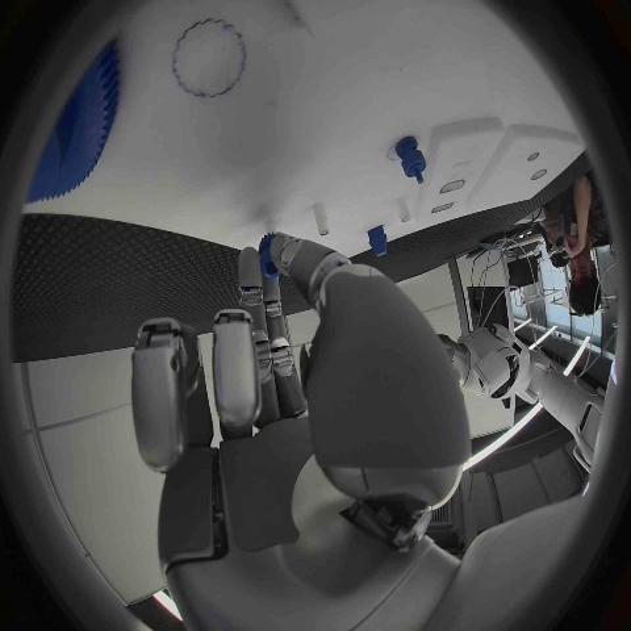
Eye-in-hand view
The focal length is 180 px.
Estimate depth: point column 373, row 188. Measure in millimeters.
Approximately 120 millimeters.
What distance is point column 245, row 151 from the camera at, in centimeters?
It's roughly 6.8 centimeters from the lens.
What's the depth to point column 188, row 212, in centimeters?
8.8 centimeters from the camera.
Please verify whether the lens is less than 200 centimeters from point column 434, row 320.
Yes.
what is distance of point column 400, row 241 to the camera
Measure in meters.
It's roughly 0.264 meters from the lens.
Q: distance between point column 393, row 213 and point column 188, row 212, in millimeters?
About 185 millimeters, straight-line.
